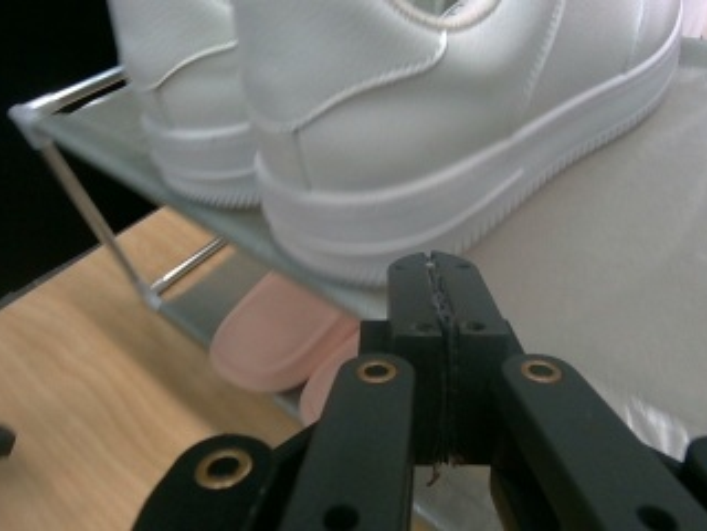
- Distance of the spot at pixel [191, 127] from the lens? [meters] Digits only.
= 0.191
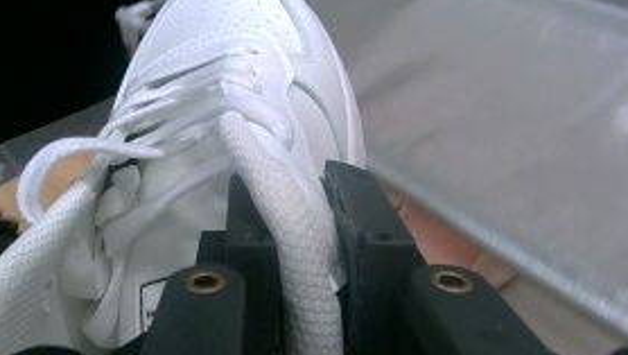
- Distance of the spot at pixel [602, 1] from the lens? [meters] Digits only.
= 1.563
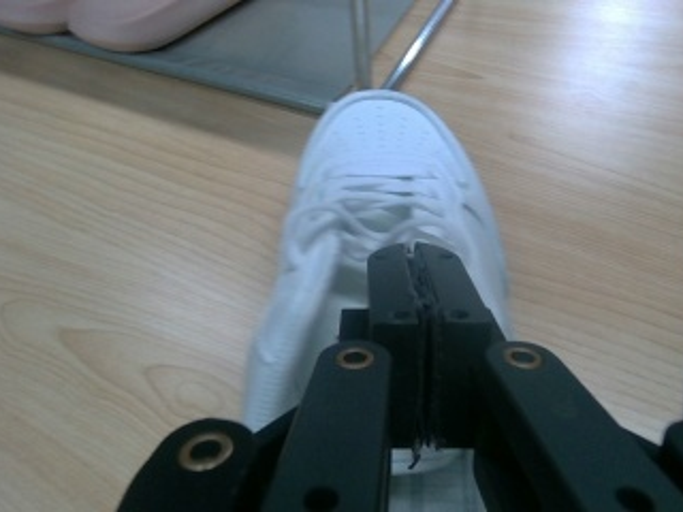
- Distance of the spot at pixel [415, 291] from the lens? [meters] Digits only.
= 0.092
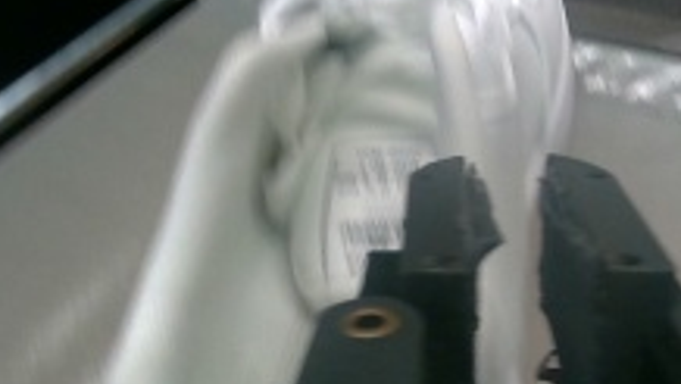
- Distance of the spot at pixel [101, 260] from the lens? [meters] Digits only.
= 0.268
